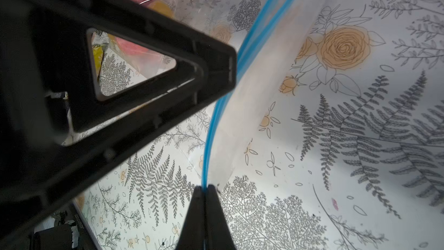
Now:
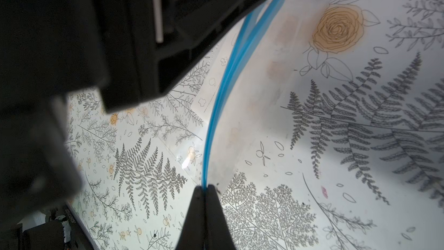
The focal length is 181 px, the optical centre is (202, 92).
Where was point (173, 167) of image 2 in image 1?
[184, 175]
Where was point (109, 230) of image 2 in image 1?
[117, 237]
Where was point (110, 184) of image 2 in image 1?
[121, 190]
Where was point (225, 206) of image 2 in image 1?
[235, 215]
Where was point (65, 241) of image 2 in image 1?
[73, 247]
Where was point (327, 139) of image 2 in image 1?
[337, 151]
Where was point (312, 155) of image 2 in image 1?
[322, 167]
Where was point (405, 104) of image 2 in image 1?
[413, 119]
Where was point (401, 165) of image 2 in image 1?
[411, 179]
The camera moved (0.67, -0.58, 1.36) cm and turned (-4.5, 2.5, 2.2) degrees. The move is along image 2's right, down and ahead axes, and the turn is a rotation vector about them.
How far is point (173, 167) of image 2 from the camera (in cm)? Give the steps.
Same point in image 1: (184, 175)
Lens distortion: small, but non-square pixels can throw off triangulation
Depth by eye ≈ 23.9 cm
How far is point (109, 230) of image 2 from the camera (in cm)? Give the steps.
Same point in image 1: (117, 237)
Lens distortion: small, but non-square pixels can throw off triangulation
Depth by eye ≈ 29.6 cm
